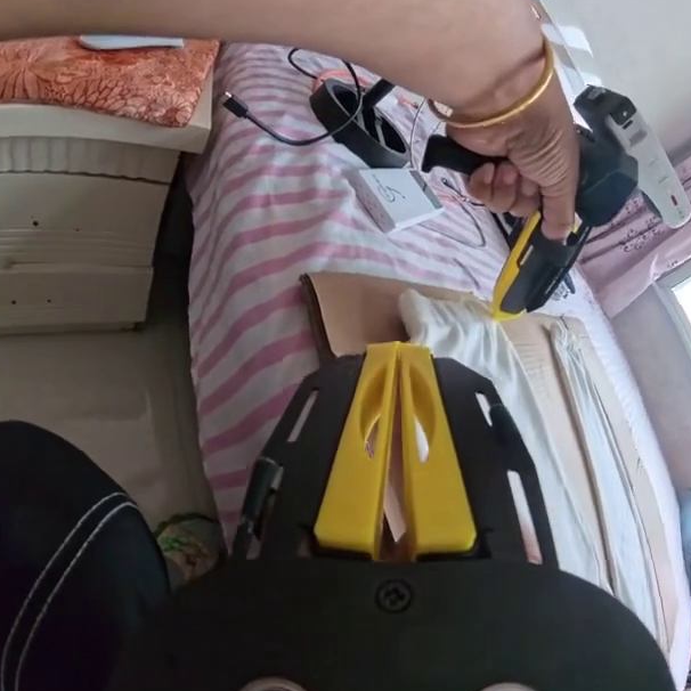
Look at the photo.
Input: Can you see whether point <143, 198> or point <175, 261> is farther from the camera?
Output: Point <175, 261>.
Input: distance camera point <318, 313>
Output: 30.4 centimetres.
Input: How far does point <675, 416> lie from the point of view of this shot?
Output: 174.0 centimetres.
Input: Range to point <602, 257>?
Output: 208.3 centimetres.
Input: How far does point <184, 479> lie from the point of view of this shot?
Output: 86.5 centimetres.
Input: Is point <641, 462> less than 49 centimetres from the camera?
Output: No.
